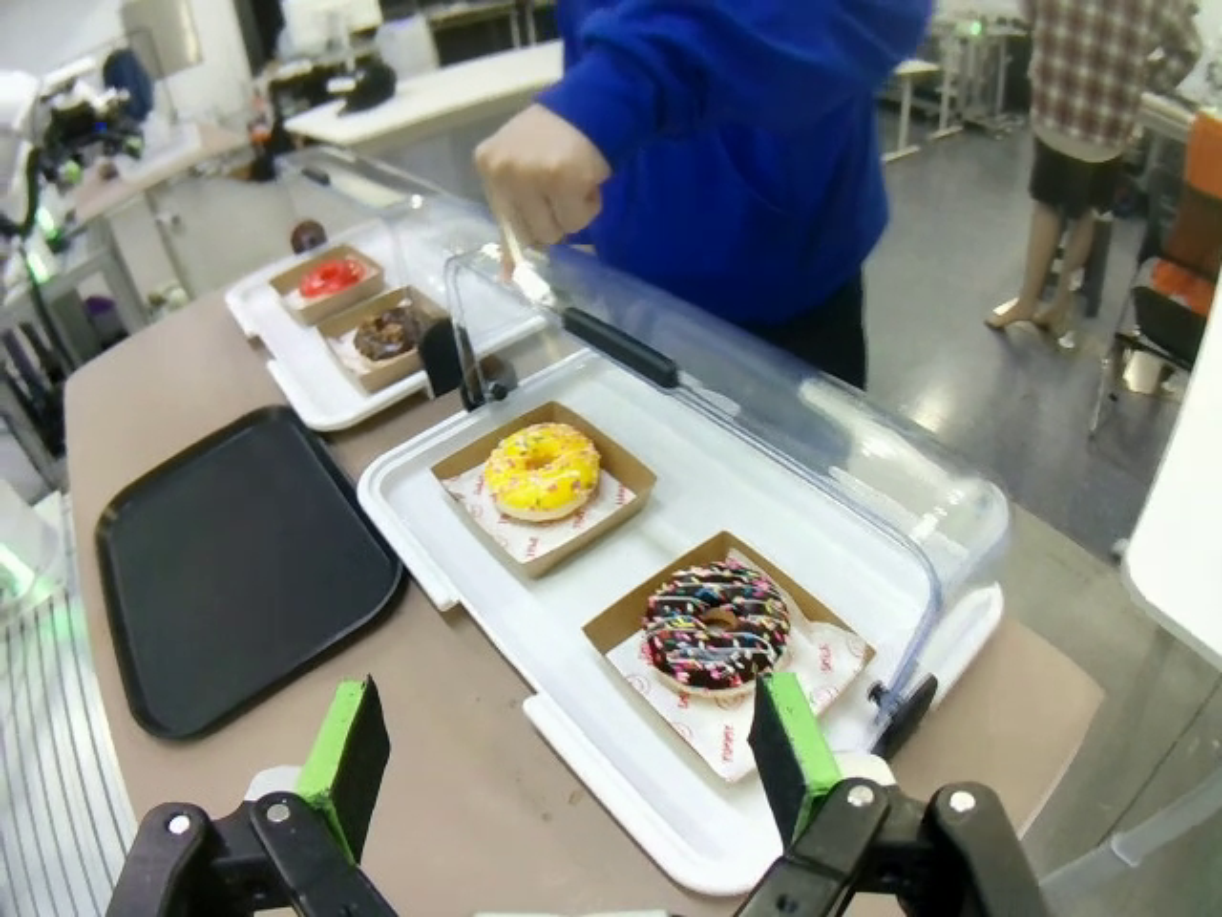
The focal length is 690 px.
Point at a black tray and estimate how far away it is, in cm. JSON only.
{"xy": [243, 562], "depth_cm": 54.2}
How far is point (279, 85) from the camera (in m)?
3.378
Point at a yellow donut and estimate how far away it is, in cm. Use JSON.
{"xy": [541, 476], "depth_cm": 53.1}
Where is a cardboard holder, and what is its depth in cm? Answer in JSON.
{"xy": [621, 463], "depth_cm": 55.3}
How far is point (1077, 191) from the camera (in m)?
1.687
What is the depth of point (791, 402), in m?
0.340
